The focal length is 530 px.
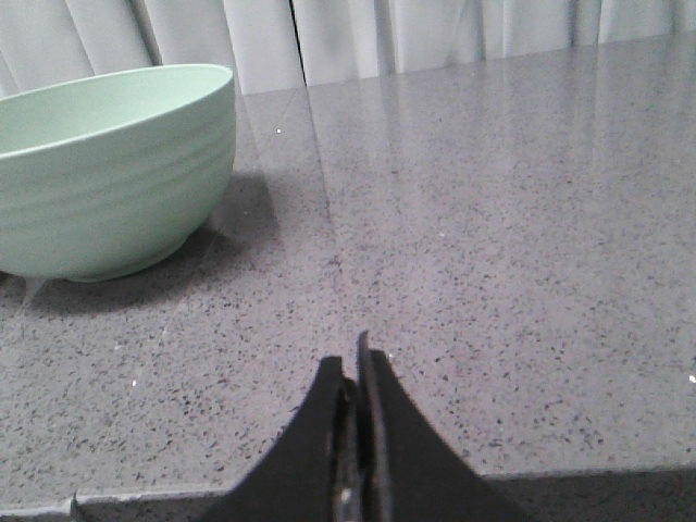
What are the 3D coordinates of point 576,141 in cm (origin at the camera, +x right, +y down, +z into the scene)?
(17.9, -8.2, 41.7)

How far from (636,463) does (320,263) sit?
0.607ft

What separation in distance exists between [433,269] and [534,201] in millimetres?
97

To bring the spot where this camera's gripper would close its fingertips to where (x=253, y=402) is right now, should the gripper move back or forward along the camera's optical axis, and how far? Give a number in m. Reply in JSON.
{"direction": "forward", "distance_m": 0.104}

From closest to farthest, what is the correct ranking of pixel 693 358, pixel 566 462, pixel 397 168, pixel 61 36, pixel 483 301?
pixel 566 462, pixel 693 358, pixel 483 301, pixel 397 168, pixel 61 36

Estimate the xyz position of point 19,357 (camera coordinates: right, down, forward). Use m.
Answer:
(-0.165, 0.055, 0.274)

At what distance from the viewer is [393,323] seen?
25.2cm

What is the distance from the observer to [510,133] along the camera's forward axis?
456mm

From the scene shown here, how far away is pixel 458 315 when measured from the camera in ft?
0.820

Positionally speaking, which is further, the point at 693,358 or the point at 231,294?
the point at 231,294

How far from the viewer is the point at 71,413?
0.232m

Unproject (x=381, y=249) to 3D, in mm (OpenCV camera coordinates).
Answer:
(22, 1, 316)

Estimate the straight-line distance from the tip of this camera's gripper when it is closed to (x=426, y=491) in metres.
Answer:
0.050

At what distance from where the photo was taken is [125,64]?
73.6 centimetres

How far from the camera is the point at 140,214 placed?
0.919 ft

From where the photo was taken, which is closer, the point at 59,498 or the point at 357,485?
the point at 357,485

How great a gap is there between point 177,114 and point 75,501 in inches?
6.86

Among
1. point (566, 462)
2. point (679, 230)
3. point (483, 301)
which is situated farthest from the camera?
point (679, 230)

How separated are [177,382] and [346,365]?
0.157 m

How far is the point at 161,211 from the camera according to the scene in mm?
288

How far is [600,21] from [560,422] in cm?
65.8

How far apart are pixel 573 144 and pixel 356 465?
37.8 cm

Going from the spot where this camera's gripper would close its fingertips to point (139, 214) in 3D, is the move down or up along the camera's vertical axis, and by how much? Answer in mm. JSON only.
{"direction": "up", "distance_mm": 49}

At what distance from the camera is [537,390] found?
0.669ft

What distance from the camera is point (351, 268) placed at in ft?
0.991

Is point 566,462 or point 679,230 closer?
point 566,462

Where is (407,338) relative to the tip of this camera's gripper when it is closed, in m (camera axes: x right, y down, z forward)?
(0.025, 0.009, 0.125)
